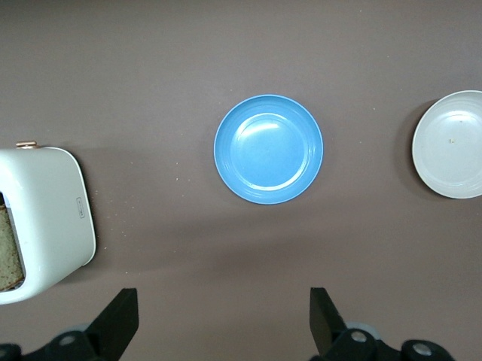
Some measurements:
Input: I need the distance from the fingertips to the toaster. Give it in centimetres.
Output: About 38.1 cm.
